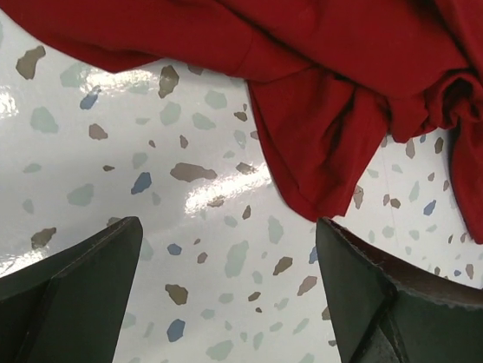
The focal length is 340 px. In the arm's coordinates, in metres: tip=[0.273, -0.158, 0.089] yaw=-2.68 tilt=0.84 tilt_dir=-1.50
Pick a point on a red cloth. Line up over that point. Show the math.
Red cloth: pixel (355, 49)
Where the gripper would land: (183, 195)
Gap right in the picture ≈ 0.095 m
Gap up in the picture ≈ 0.091 m
Picture right, in the arm's axes = (cos(yaw), sin(yaw)) = (cos(-2.68), sin(-2.68)) = (-0.895, -0.445)
Picture up, in the arm's axes = (-sin(yaw), cos(yaw)) = (0.445, -0.895)
Move = gap right * picture right + gap up * picture up = 0.095 * (-0.895, -0.445) + 0.091 * (0.445, -0.895) = (-0.045, -0.124) m
Goal = tip + move = (0.273, -0.158) + (-0.045, -0.124) = (0.228, -0.282) m
Length of the move = sqrt((-0.045)^2 + (-0.124)^2) = 0.132 m
Lined up to begin with (within 0.02 m)? 0.132 >= 0.02, so no
